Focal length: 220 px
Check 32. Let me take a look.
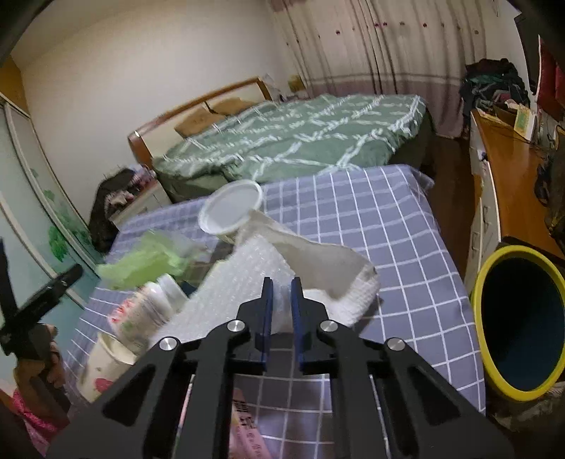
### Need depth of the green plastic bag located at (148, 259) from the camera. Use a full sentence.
Along the camera's viewing axis, the green plastic bag located at (148, 259) is 0.19 metres out.

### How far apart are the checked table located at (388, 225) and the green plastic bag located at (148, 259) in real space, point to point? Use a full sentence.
Taking depth into account, the checked table located at (388, 225) and the green plastic bag located at (148, 259) are 0.27 metres apart.

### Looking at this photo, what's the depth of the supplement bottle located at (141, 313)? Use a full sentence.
The z-distance from the camera to the supplement bottle located at (141, 313) is 0.16 metres.

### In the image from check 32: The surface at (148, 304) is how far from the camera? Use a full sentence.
The surface at (148, 304) is at a depth of 0.17 metres.

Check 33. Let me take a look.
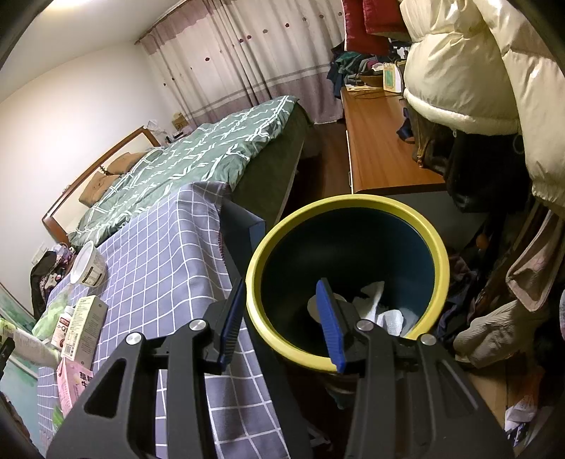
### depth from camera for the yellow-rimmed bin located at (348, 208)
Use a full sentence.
The depth at the yellow-rimmed bin located at (348, 208) is 0.31 metres.

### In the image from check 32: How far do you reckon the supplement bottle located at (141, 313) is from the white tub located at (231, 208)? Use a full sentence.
The estimated distance from the white tub located at (231, 208) to the supplement bottle located at (141, 313) is 0.20 metres.

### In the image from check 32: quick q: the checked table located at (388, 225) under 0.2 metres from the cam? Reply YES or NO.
NO

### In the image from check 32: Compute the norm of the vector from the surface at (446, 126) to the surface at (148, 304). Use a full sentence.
From the surface at (446, 126) to the surface at (148, 304) it is 3.03 metres.

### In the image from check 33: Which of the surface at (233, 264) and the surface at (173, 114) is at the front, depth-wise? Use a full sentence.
Comparing how far the surface at (233, 264) and the surface at (173, 114) are from the camera, the nearer is the surface at (233, 264).

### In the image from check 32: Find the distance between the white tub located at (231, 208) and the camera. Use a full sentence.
The depth at the white tub located at (231, 208) is 0.32 metres.

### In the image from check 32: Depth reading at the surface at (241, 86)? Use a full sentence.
The estimated depth of the surface at (241, 86) from the camera is 2.41 metres.

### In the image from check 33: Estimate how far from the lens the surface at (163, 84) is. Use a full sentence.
The surface at (163, 84) has a depth from the camera of 2.51 metres.

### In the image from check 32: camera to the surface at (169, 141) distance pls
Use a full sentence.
The surface at (169, 141) appears at a camera distance of 2.00 metres.

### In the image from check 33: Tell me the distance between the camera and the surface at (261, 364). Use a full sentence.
The distance from the camera to the surface at (261, 364) is 0.18 metres.

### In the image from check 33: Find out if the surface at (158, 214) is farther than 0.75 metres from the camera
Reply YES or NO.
NO

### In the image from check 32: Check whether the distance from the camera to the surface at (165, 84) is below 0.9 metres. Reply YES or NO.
NO

